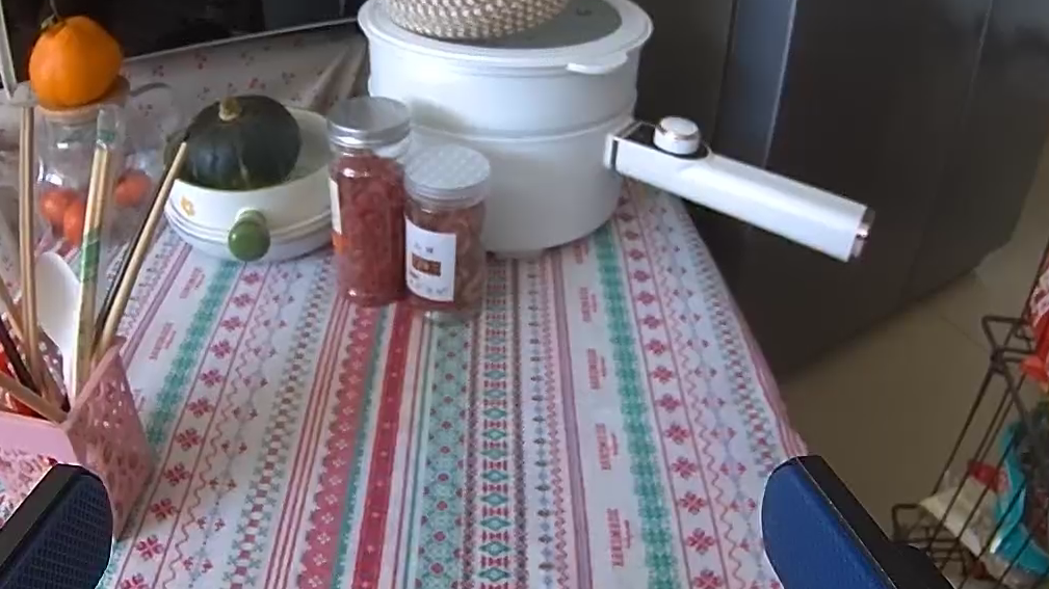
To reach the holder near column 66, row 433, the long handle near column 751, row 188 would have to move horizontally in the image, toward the left.
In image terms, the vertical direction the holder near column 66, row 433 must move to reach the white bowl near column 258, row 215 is up.
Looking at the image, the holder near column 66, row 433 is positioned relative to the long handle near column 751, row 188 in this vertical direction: down.
